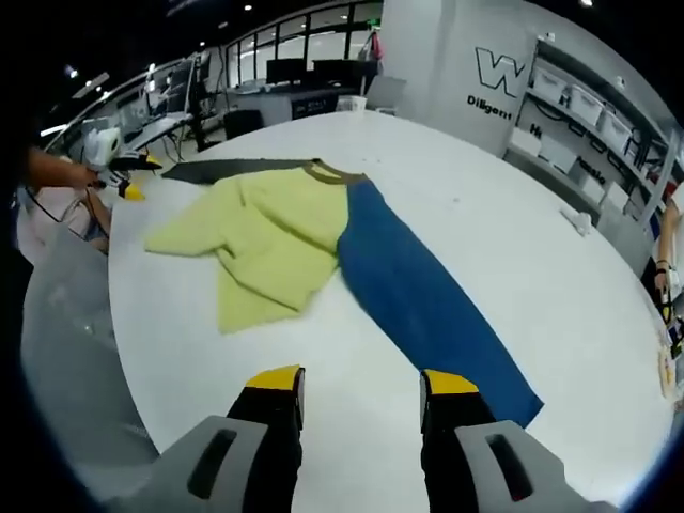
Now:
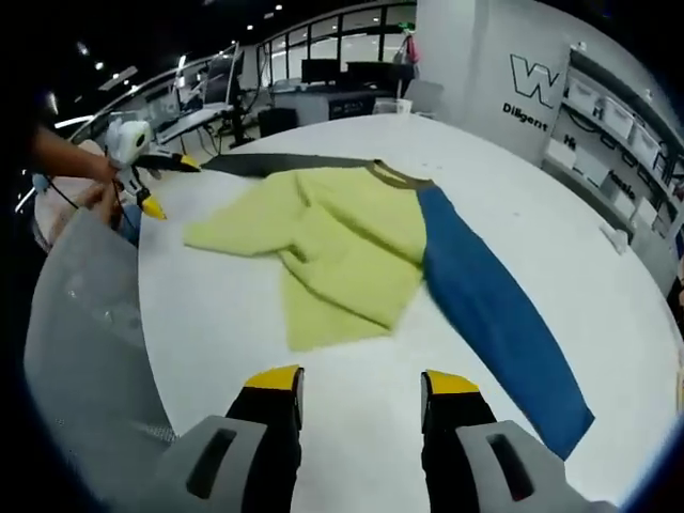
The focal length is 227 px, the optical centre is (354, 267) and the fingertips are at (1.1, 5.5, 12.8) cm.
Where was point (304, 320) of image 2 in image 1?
[232, 307]
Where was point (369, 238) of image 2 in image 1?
[293, 233]
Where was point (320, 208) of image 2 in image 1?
[253, 209]
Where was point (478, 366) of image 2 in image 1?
[388, 345]
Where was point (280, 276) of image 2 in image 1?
[217, 271]
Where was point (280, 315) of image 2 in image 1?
[214, 305]
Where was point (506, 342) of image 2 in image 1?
[422, 322]
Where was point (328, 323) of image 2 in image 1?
[250, 309]
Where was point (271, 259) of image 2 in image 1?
[211, 257]
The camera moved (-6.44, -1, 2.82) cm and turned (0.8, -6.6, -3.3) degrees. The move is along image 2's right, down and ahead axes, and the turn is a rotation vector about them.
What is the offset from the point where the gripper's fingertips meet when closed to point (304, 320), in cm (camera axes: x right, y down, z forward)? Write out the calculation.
In image 1: (232, 307)
Lens distortion: too large to triangulate
Depth by eye ≈ 20.7 cm
Right of the camera ≈ -4.7 cm
Down from the camera ≈ 5.0 cm
Offset = (right, down, depth) − fingertips = (-4.7, 5.0, 20.7) − (1.1, 5.5, 12.8) = (-5.8, -0.5, 7.9) cm
Between the fingers? no
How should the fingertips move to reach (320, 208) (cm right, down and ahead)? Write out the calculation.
In image 1: (253, 209)
Lens distortion: too large to triangulate
Depth by eye ≈ 30.5 cm
Right of the camera ≈ -4.8 cm
Down from the camera ≈ -8.2 cm
Offset = (right, down, depth) − fingertips = (-4.8, -8.2, 30.5) − (1.1, 5.5, 12.8) = (-5.9, -13.7, 17.7) cm
Between the fingers? no
